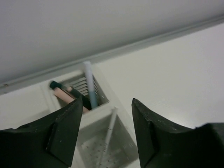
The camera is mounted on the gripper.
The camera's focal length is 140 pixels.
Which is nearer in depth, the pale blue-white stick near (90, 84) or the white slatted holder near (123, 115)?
the white slatted holder
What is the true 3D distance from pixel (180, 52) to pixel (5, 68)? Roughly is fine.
approximately 55 centimeters
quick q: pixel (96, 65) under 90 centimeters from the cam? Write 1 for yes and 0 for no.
1
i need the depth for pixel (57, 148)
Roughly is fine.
approximately 9 centimeters
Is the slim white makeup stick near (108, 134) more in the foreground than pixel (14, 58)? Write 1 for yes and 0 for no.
1
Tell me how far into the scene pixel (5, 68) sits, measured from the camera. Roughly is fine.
approximately 37 centimeters
